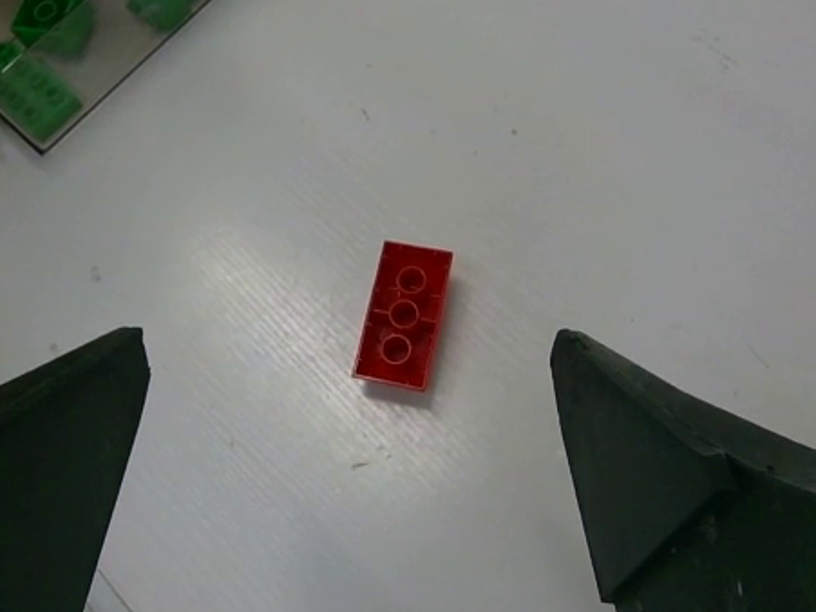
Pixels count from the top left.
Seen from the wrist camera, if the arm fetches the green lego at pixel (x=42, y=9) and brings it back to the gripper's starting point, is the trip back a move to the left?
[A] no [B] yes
[A]

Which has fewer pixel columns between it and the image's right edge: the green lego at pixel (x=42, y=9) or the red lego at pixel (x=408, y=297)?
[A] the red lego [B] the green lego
[A]

